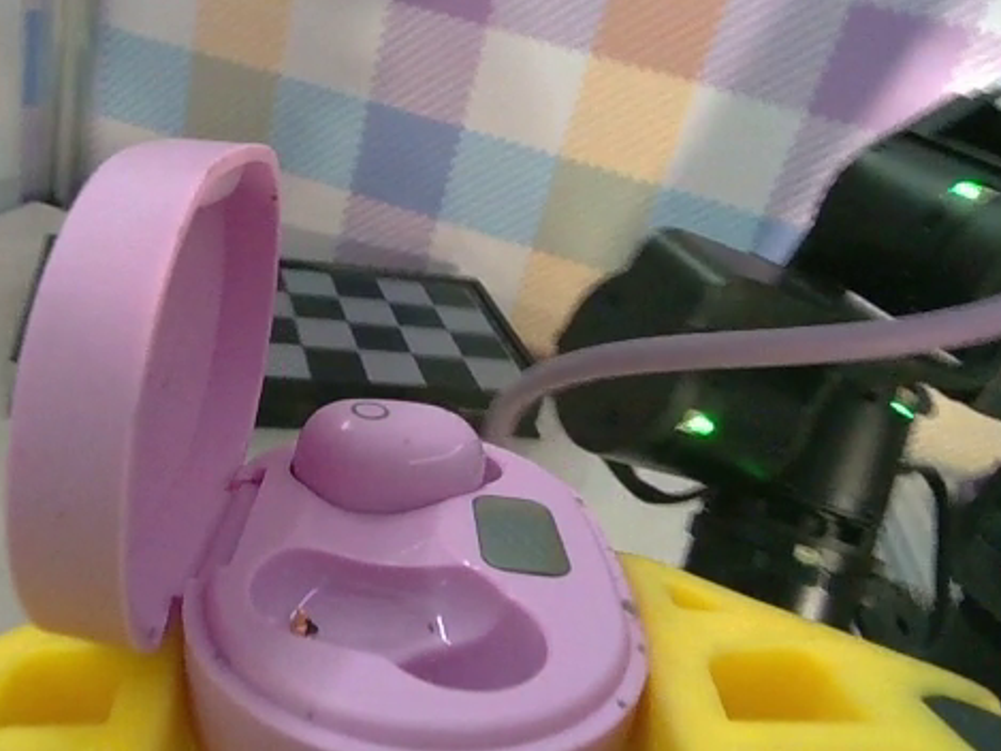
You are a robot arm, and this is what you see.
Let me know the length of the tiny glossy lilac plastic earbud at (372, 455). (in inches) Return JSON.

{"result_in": 0.8}

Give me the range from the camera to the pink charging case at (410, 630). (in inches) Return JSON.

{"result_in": 2.7}

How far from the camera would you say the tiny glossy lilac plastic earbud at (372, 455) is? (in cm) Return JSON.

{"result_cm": 8.5}

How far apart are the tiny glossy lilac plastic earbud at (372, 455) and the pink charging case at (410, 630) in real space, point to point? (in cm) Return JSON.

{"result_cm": 2.0}

